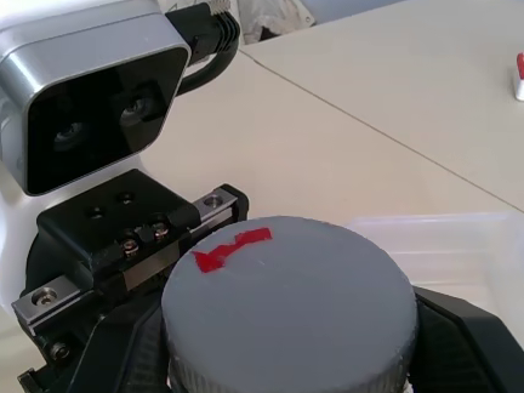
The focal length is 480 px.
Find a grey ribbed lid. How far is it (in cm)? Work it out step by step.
Location: (291, 337)
Endpoints: (165, 324), (416, 324)
Size in pixels = 416 − 165 = 251 px
Physical size ≈ 4.3 cm
Distance from the camera = focal length × physical size ÷ size in pixels = 480 × 4.3 ÷ 251 = 8.2 cm
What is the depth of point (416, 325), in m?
0.083
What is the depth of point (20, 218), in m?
0.136
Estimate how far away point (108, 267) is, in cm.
12.1
